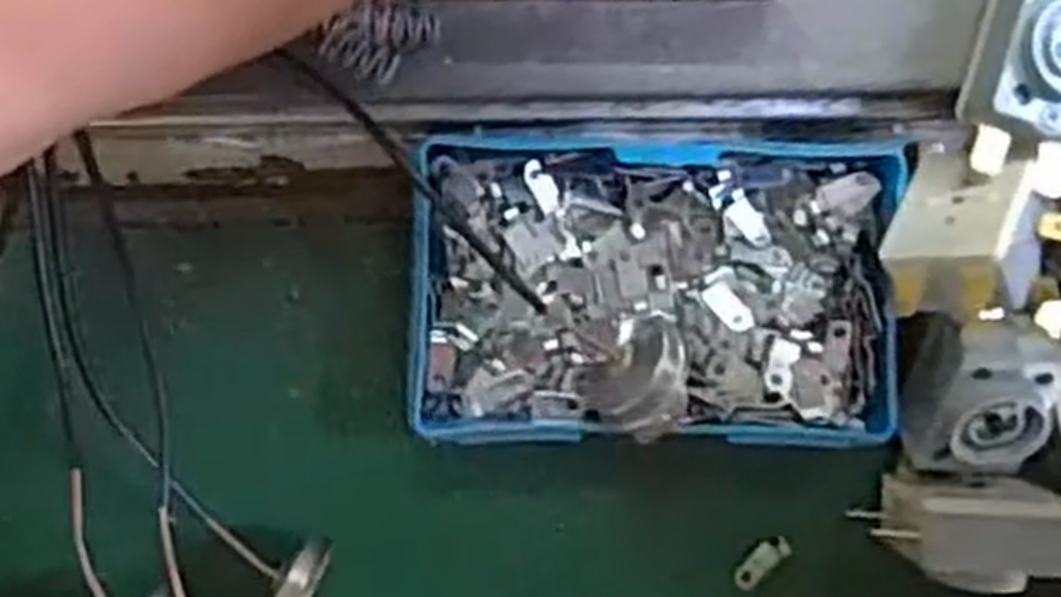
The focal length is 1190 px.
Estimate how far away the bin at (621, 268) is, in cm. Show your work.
Edge pixels: (409, 299), (889, 302)
Actual size ≈ 11.4 cm
Size in pixels = √((889 − 409)² + (302 − 299)²) = 480 px
Distance from the camera = focal length × actual size ÷ size in pixels = 1190 × 11.4 ÷ 480 = 28.3 cm
